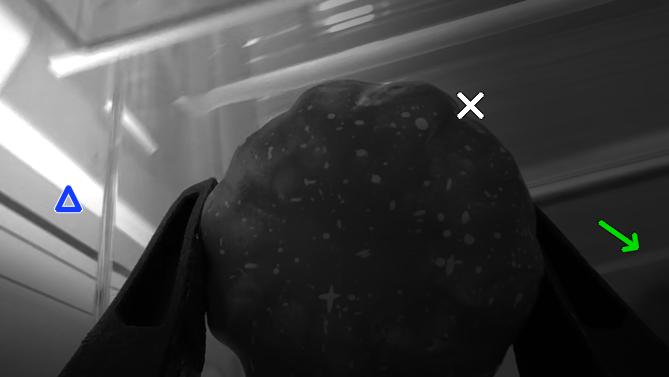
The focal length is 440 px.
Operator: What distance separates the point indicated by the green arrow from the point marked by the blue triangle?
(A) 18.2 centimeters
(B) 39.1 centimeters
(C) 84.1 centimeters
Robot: B
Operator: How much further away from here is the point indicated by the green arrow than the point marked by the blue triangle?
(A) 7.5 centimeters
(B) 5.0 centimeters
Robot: A
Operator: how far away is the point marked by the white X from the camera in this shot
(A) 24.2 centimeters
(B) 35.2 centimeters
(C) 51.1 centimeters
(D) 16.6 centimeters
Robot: B
